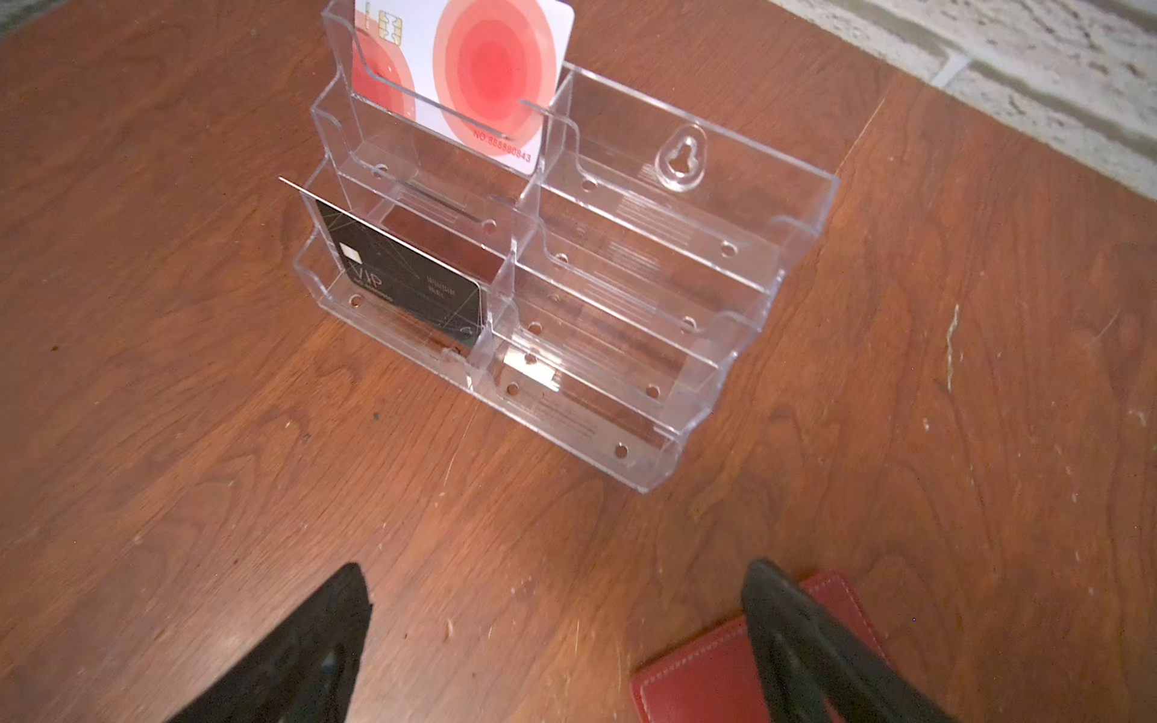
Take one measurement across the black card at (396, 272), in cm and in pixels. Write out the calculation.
True size ≈ 8.9 cm
Opposite edges: (326, 230), (483, 324)
Apparent size = √((483 - 326)² + (324 - 230)²) = 183 px
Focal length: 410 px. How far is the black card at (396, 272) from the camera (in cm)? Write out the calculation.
Depth = focal length · true size / apparent size = 410 · 8.9 / 183 = 19.9 cm
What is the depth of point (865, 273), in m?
0.242
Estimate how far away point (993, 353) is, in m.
0.226
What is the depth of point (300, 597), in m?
0.179
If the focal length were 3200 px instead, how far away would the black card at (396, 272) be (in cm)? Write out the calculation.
Depth = focal length · true size / apparent size = 3200 · 8.9 / 183 = 155.6 cm
